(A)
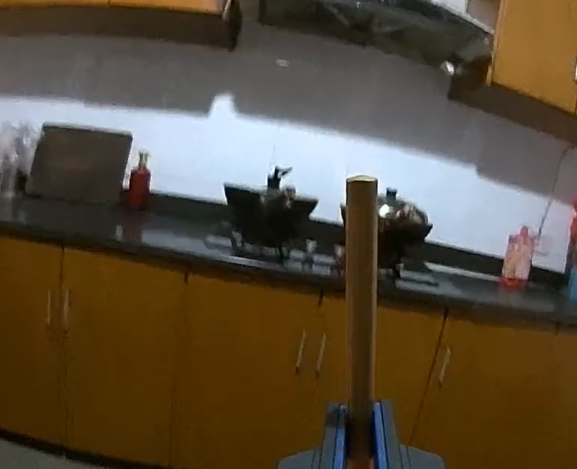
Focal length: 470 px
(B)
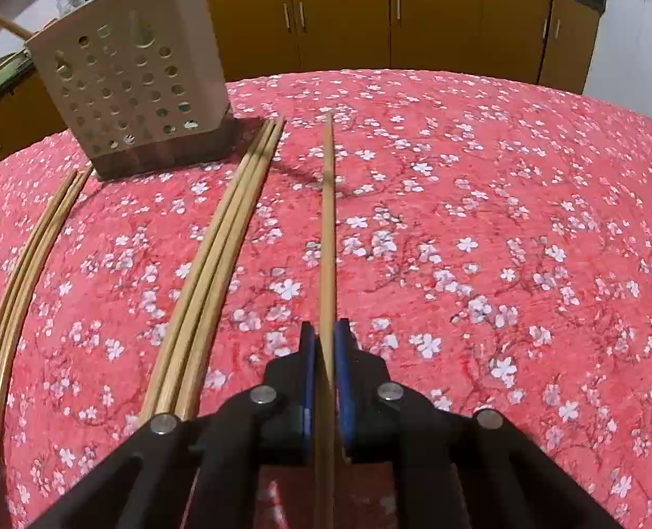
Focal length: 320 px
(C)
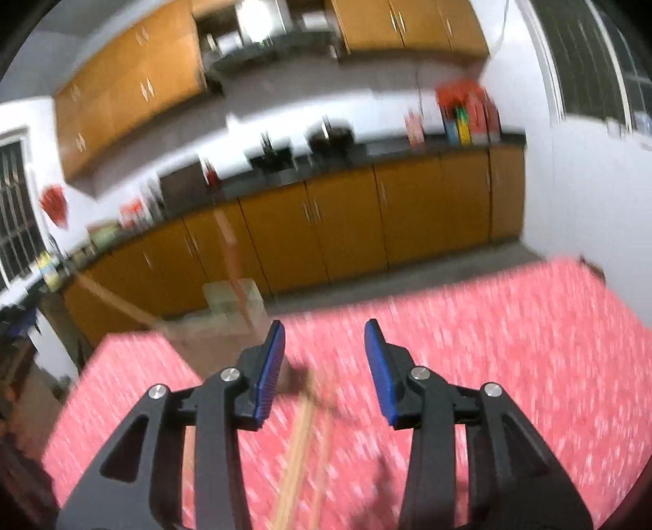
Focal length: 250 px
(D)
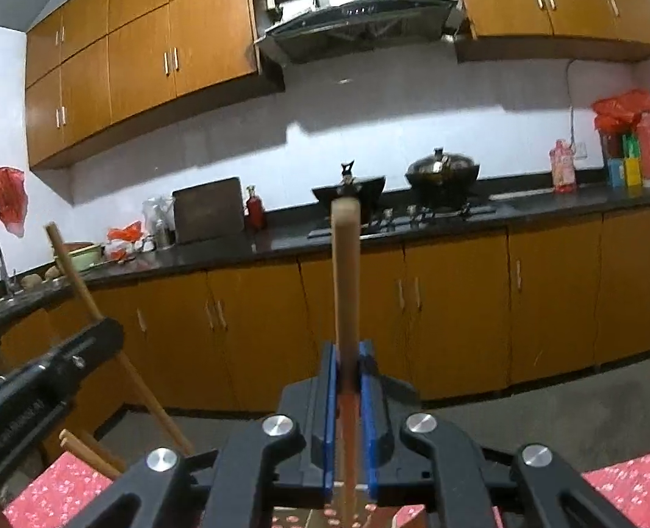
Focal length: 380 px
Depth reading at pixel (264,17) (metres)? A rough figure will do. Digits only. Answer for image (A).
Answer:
1.7
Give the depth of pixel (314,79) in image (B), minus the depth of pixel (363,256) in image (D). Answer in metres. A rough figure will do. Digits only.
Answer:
-1.0
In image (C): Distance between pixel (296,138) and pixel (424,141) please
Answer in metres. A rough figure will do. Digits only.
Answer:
1.0
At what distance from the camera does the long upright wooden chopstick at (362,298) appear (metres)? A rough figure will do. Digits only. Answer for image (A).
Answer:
0.1
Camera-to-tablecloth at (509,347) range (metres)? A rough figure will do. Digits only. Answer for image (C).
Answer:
0.3
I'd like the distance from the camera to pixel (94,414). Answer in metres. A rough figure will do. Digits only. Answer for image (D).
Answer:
1.5
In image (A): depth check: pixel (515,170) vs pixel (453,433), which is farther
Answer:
pixel (515,170)
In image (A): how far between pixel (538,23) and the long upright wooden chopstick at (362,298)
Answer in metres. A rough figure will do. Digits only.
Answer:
1.8
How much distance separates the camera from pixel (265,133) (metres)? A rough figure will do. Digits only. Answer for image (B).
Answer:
0.2
